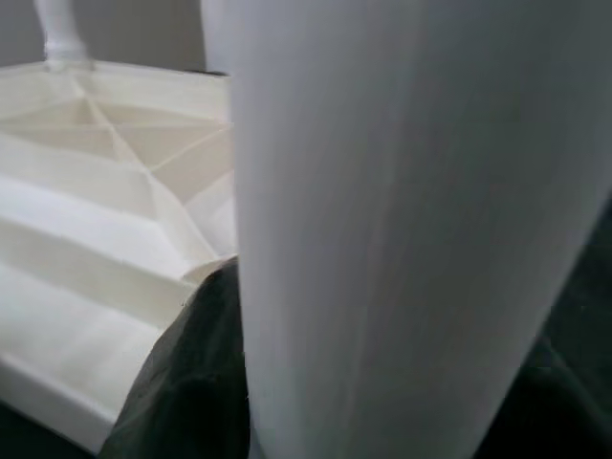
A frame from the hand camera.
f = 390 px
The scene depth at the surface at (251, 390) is 6.1 cm.
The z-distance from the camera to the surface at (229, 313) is 6.4 cm.
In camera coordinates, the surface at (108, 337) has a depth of 14.2 cm.
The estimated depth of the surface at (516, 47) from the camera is 4.0 cm.
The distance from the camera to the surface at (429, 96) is 4.2 cm.
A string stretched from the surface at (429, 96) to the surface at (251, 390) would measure 4.9 cm.
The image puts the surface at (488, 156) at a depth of 4.4 cm.
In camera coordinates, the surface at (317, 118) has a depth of 4.7 cm.
